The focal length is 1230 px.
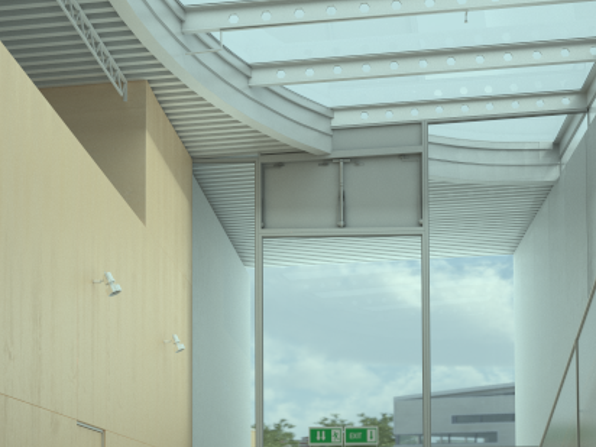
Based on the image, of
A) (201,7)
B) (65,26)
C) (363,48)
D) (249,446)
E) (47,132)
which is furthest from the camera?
(249,446)

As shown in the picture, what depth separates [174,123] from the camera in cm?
1377

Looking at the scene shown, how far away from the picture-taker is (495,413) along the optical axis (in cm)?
1427

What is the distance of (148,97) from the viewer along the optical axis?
488 inches

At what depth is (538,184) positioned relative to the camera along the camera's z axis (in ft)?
48.9

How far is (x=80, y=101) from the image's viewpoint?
12322mm

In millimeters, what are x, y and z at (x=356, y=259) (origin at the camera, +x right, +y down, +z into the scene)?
(701, 451, 14813)

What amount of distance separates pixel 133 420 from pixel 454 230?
5362 millimetres

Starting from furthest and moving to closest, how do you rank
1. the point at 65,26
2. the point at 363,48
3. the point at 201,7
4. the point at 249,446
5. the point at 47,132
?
the point at 249,446 → the point at 363,48 → the point at 201,7 → the point at 65,26 → the point at 47,132

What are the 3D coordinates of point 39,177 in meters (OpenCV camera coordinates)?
(-1.68, -0.28, 8.27)

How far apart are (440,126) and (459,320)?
7.69ft

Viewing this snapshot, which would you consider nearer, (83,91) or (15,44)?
(15,44)

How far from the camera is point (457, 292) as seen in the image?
1464 centimetres

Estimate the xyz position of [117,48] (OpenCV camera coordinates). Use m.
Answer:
(-1.59, -1.50, 11.45)

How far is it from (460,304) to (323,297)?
1.63 metres

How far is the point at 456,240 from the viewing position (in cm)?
1479

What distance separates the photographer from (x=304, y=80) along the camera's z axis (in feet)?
44.4

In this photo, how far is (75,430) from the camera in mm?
8855

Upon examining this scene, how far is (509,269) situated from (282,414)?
10.5 ft

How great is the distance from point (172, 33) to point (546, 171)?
532 centimetres

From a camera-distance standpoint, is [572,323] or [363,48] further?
[572,323]

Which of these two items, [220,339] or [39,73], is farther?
[220,339]

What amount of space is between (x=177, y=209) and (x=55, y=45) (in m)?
3.06
